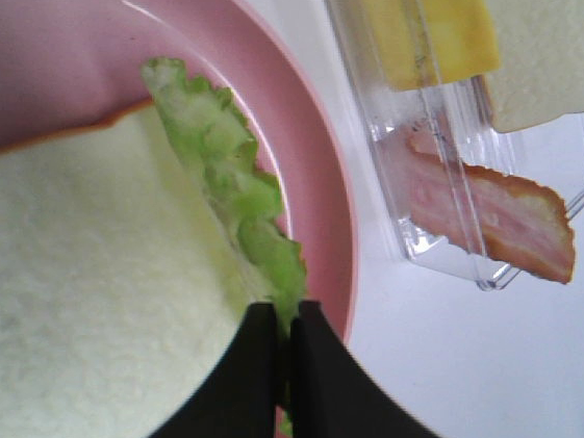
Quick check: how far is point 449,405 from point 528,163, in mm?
167 mm.
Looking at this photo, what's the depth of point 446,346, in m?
0.309 m.
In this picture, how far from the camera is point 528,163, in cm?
35.2 cm.
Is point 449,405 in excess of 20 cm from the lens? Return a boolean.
True
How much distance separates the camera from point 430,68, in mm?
210 mm.
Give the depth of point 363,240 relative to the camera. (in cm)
26.2 cm.
